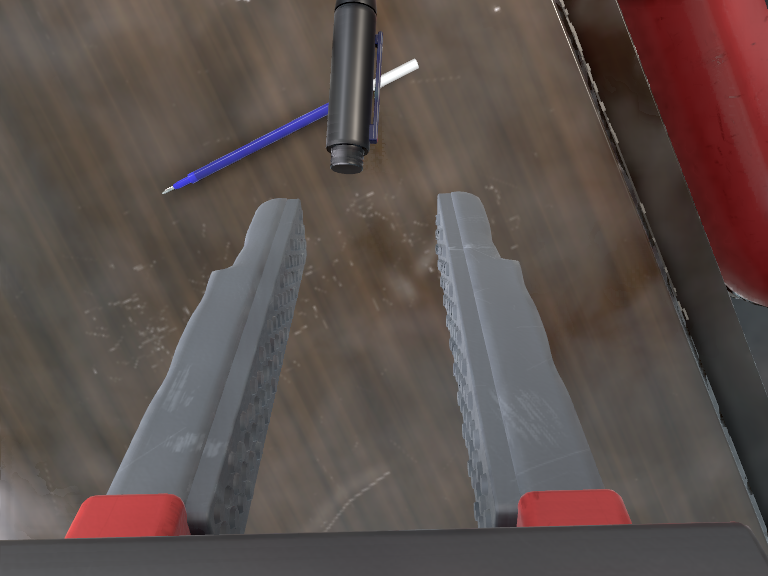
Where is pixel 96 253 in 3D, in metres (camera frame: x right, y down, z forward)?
(-0.134, -0.016, 0.294)

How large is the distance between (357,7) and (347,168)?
4.9cm

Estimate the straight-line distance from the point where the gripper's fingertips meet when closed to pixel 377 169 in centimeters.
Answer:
12.2

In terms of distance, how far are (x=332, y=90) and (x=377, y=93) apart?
1.4 cm

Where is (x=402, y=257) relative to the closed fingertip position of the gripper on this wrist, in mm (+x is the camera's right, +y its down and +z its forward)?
(12, 3, 123)

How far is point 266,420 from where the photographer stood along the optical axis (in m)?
0.111

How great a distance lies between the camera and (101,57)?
0.917ft

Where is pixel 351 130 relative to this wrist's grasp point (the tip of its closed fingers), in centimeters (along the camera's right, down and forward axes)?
(-0.6, -2.9, 1.7)

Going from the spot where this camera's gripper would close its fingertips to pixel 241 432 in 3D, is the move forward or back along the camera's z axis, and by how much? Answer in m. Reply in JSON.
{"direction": "back", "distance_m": 0.072}

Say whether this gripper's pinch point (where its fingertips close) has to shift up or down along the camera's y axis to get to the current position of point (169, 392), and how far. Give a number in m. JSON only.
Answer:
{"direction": "down", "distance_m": 0.033}

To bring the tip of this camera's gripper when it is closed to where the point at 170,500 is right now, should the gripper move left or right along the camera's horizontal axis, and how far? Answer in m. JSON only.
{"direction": "left", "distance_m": 0.022}

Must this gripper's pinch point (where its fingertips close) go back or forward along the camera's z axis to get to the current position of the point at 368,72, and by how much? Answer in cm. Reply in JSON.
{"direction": "forward", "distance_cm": 2.2}

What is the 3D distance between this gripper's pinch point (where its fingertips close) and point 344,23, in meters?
0.067

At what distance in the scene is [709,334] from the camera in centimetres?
31.1

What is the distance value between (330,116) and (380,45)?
0.092 ft

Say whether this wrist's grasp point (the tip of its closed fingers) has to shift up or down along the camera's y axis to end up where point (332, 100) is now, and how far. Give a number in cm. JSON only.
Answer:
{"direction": "up", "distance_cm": 3.9}

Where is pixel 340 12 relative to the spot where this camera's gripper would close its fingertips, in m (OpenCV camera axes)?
(-0.010, -0.067, 0.024)

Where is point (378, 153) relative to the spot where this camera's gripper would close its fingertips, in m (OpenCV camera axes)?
(0.001, -0.043, 0.115)

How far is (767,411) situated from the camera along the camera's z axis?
0.317 meters

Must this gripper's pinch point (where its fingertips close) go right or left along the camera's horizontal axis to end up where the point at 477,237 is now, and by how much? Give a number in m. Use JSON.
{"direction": "right", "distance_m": 0.024}
